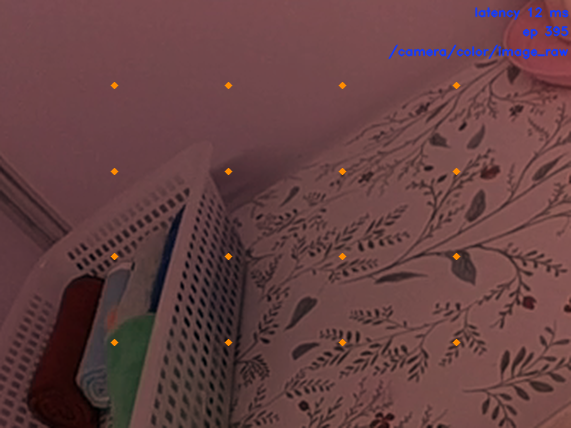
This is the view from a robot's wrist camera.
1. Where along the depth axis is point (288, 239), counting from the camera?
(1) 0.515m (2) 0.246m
(1) 0.515m
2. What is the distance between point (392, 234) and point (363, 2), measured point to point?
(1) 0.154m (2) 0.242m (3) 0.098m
(2) 0.242m
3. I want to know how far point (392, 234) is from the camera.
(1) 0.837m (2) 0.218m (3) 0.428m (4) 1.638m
(3) 0.428m
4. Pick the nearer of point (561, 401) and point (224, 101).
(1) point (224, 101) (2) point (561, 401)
(2) point (561, 401)
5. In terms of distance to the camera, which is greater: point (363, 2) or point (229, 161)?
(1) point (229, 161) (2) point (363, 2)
(1) point (229, 161)
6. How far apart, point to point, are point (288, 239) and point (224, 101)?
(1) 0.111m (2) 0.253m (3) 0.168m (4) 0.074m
(3) 0.168m
